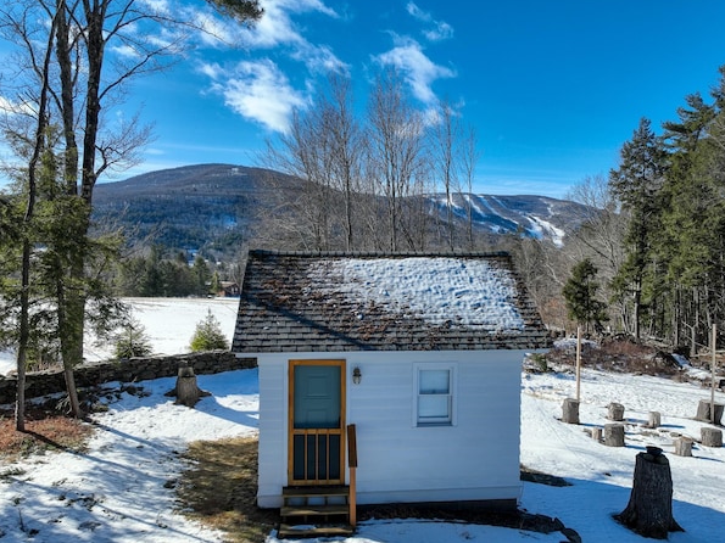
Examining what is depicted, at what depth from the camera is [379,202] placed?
25.2 m

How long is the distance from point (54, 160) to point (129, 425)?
659 centimetres

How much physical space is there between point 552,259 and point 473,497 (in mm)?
42495

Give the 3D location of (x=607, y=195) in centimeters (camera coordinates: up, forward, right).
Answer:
(603, 3479, 1942)

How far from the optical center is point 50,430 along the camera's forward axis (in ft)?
33.5

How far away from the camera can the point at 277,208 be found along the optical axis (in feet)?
73.5

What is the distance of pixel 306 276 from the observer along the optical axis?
339 inches

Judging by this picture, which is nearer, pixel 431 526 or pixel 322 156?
pixel 431 526

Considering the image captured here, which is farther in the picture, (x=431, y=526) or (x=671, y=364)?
(x=671, y=364)

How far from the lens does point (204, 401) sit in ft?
44.0

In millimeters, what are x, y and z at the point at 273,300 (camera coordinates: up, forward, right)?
(-515, 7984, -1594)

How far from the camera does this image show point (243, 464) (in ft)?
31.1

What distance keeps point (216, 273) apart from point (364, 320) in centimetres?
5554

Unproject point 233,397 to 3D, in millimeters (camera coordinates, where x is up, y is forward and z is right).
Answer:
(-3983, 14034, -4071)

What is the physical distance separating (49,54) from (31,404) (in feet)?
28.1

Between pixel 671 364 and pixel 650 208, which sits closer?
pixel 671 364

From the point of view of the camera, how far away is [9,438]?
371 inches

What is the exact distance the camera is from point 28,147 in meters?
10.2

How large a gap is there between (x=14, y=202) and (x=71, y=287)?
214 cm

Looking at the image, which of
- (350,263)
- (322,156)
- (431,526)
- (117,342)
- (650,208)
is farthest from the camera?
(650,208)

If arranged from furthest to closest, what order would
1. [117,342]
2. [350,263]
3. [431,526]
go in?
[117,342] → [350,263] → [431,526]

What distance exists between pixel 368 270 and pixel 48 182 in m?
7.40

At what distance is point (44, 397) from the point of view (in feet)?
39.6
